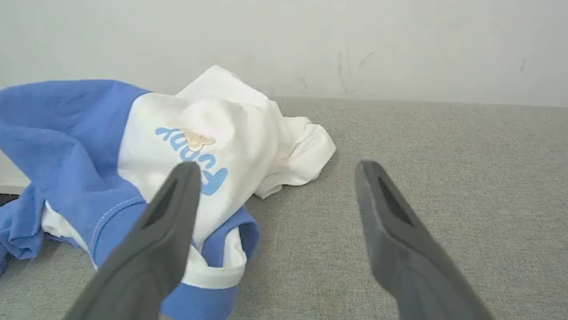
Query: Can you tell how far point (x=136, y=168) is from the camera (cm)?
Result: Close to 26.5 cm.
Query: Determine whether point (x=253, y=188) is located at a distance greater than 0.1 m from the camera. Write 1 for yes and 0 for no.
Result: 1
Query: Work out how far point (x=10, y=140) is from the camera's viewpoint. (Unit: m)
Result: 0.244 m.
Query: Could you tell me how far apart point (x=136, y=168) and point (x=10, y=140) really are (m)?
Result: Roughly 0.076 m in a straight line.
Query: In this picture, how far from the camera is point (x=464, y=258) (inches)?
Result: Looks like 10.3 in.
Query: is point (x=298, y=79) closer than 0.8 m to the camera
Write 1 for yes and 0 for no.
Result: 1
